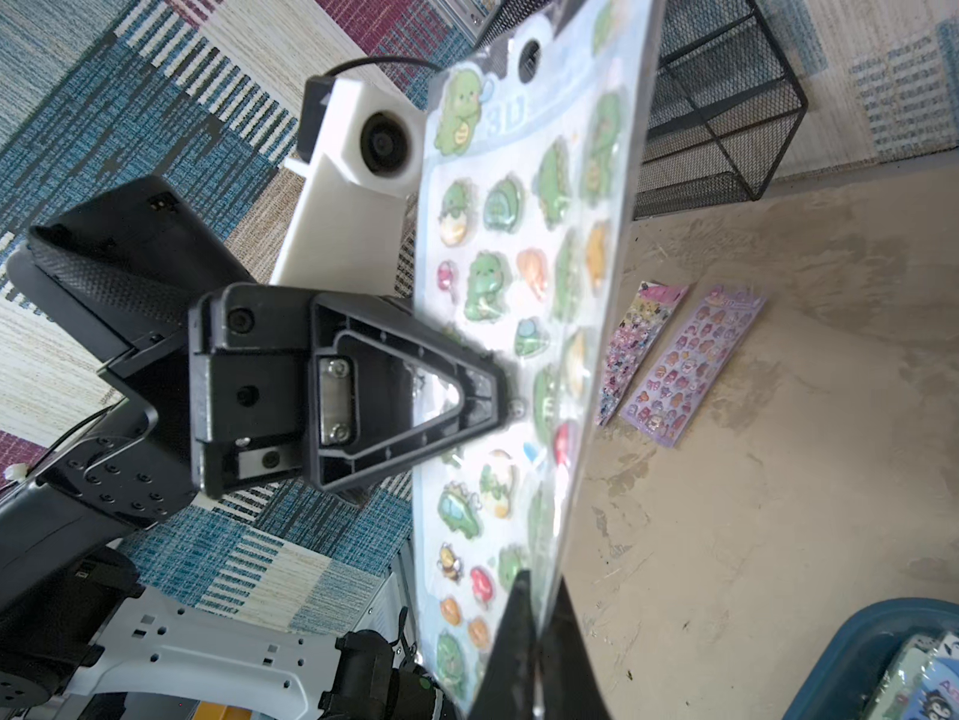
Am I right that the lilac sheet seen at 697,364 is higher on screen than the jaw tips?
yes
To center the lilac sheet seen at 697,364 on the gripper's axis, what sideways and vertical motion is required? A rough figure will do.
19 cm right, 13 cm down
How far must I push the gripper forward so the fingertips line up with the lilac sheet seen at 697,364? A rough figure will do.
~37 cm
